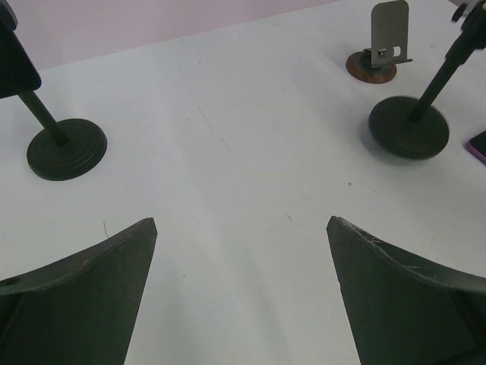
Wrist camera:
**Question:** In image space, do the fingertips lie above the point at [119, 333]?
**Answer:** Yes.

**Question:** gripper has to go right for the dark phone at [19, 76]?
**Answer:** no

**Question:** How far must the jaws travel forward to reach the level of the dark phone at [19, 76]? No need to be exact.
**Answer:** Estimated 9 inches.

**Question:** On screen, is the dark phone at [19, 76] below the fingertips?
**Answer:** No.

